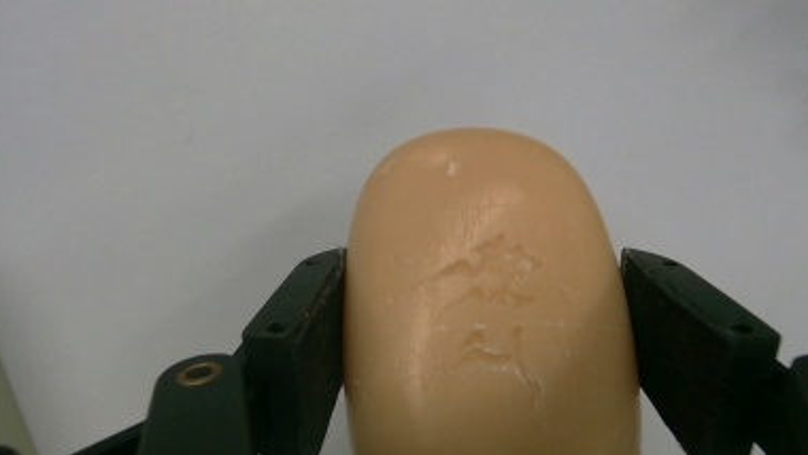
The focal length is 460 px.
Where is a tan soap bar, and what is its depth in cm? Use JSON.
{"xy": [494, 388], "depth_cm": 7.4}
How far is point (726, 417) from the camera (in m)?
0.069
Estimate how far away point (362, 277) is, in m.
0.086
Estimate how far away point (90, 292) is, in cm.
16.0
